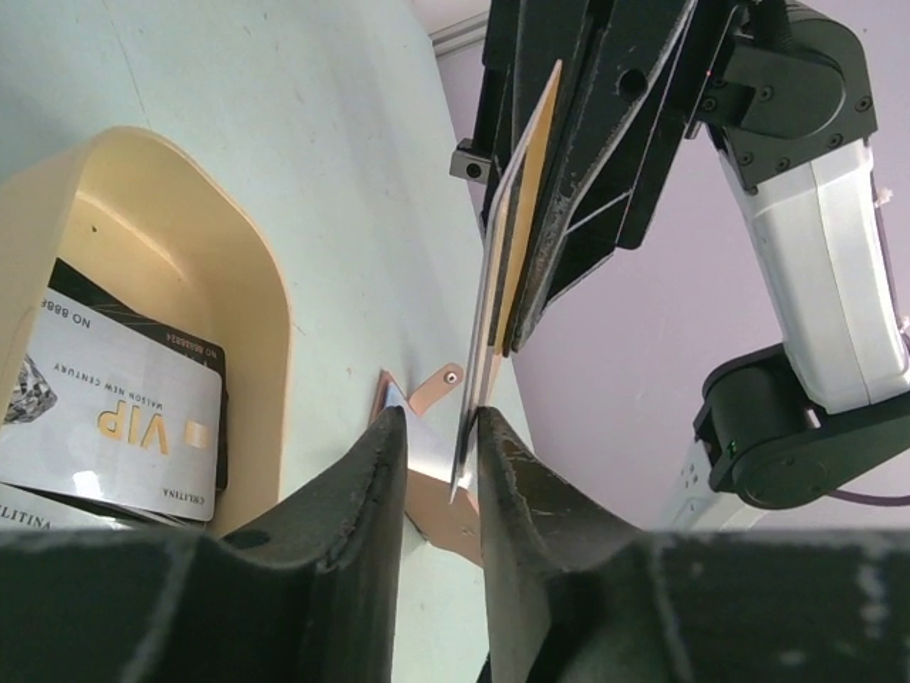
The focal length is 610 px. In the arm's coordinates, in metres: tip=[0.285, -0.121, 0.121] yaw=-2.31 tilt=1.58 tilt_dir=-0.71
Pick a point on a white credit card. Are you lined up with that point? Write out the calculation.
White credit card: at (105, 440)
Going straight down, the gripper lands at: (136, 491)
Offset right in the image ≈ -0.015 m
Offset up in the image ≈ 0.008 m
Image right, in the arm's axes = (cos(yaw), sin(yaw)) = (cos(-2.31), sin(-2.31)) = (-0.674, -0.739)
Image up, in the arm's axes = (-sin(yaw), cos(yaw)) = (0.739, -0.674)
Move = offset right * image right + offset up * image up = -0.015 * (-0.674, -0.739) + 0.008 * (0.739, -0.674) = (0.016, 0.006) m
New position = tip + move = (0.285, -0.121) + (0.016, 0.006) = (0.301, -0.115) m
Distance to move = sqrt(0.016^2 + 0.006^2) = 0.017 m
Lined up (within 0.02 m)? 0.017 < 0.02, so yes
